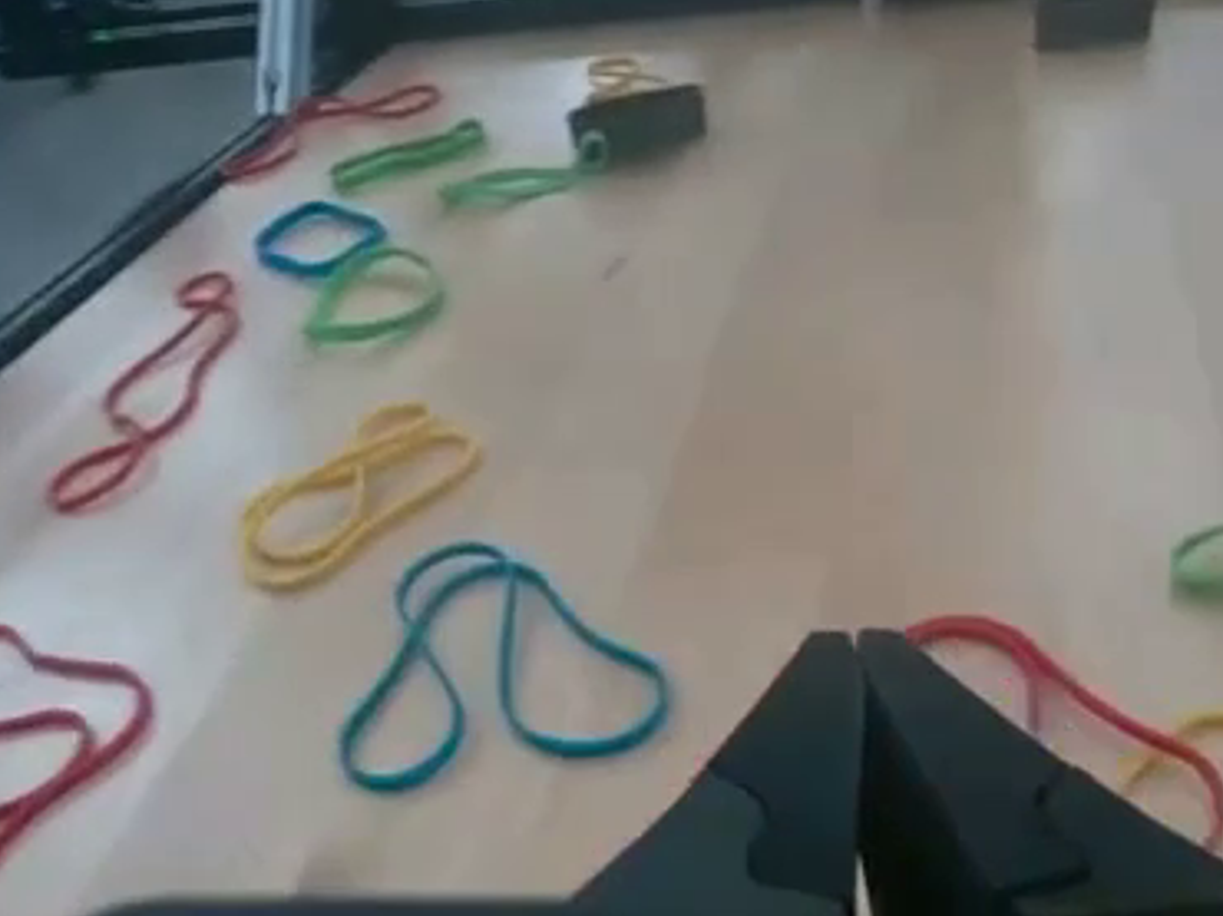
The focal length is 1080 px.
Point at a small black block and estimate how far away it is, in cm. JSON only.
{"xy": [1082, 18], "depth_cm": 50.2}
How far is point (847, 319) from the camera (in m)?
0.342
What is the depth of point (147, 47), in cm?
69.0
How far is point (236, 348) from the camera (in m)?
0.386
